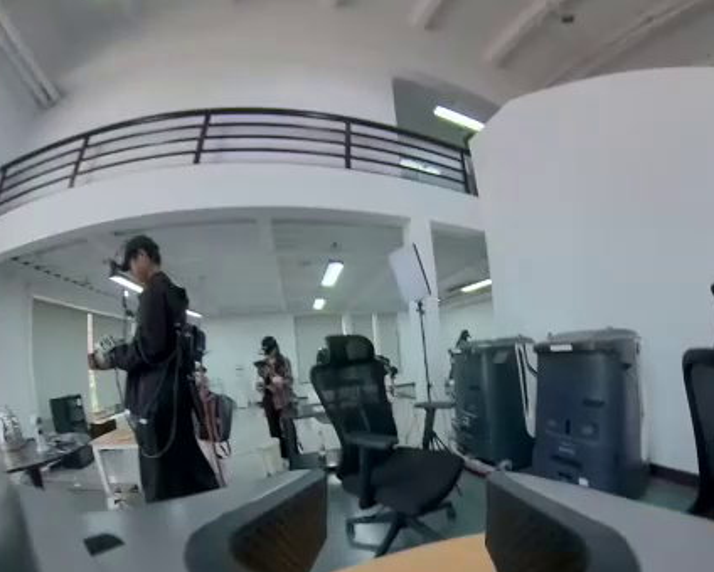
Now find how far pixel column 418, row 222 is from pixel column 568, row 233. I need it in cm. Best guess: 147.4 cm.
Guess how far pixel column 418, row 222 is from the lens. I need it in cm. 269.3 cm from the camera.
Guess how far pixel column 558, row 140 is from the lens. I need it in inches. About 73.3 in from the camera.
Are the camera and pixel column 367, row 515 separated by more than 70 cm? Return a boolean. True
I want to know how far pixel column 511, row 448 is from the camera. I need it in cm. 146.8 cm or so.
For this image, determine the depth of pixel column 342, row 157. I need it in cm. Pixel column 342, row 157 sits about 280.8 cm away.
